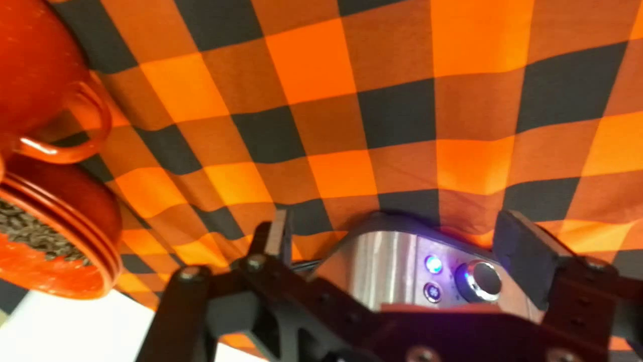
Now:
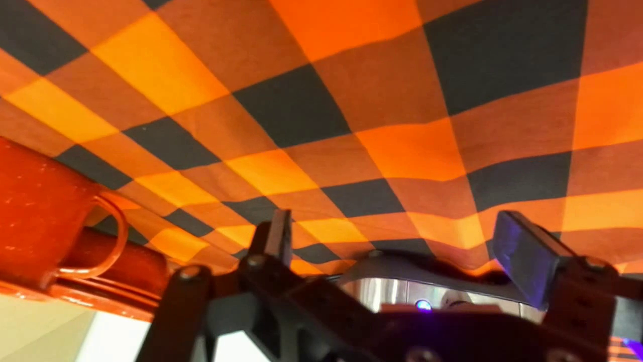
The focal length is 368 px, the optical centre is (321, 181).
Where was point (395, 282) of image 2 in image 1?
[402, 236]
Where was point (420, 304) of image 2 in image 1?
[429, 261]
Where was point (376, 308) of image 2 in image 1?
[382, 261]
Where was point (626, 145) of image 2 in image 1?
out of view
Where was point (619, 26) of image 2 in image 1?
out of view
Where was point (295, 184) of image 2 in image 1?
[334, 85]
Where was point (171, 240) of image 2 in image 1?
[141, 183]
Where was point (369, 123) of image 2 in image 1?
out of view
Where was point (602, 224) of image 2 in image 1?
[623, 165]
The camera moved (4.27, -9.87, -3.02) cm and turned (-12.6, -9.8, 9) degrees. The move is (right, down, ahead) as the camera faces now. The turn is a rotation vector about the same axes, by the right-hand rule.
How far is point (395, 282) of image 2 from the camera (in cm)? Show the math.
In image 1: (402, 236)
Lens distortion: small
Without the rotation = (402, 236) rotated by (12.6, 9.8, -9) degrees = (472, 136)
Parallax in y = 136 − 282 = -146 px
Pixels from centre = 136 − 181 = -45 px
Depth = (focal length × move down − pixels from centre × move ahead) ÷ parallax = (368 × (-9.87) − (-45) × (-3.02)) ÷ (-146) = (-3632.16 − 135.9) ÷ (-146) = -3768.06 ÷ (-146) = 25.8 cm
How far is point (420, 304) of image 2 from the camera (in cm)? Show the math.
In image 1: (429, 261)
Lens distortion: small
Without the rotation = (429, 261) rotated by (12.6, 9.8, -9) degrees = (504, 158)
Parallax in y = 158 − 304 = -146 px
Pixels from centre = 158 − 181 = -23 px
Depth = (focal length × move down − pixels from centre × move ahead) ÷ parallax = (368 × (-9.87) − (-23) × (-3.02)) ÷ (-146) = (-3632.16 − 69.46) ÷ (-146) = -3701.62 ÷ (-146) = 25.4 cm
